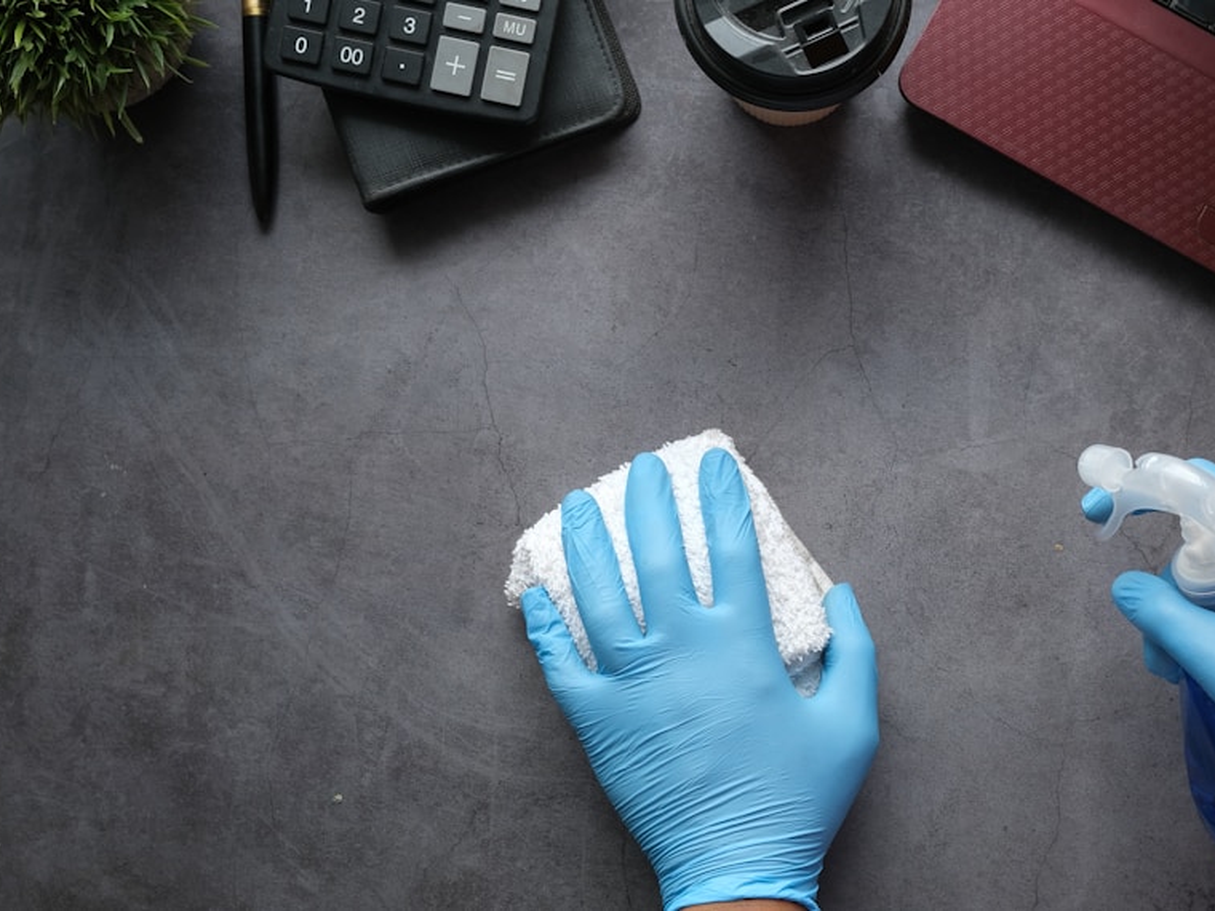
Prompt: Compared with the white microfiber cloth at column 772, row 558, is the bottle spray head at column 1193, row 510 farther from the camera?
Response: no

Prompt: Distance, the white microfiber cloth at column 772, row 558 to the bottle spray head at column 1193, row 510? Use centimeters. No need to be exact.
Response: The distance is about 17 centimeters.

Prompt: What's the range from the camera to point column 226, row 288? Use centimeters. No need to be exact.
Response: Approximately 61 centimeters.

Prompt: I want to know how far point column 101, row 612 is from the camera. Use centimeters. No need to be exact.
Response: 61 centimeters or so.

